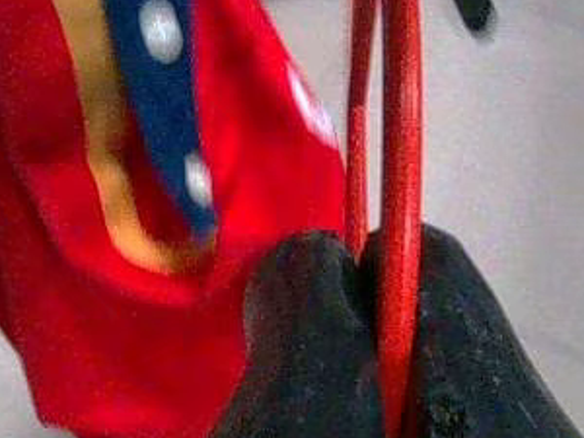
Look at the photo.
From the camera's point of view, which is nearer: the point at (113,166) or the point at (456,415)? point at (456,415)
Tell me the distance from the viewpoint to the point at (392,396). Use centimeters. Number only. 6.7
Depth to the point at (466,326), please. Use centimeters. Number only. 6.9
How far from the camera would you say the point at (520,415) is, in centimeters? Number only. 6.2
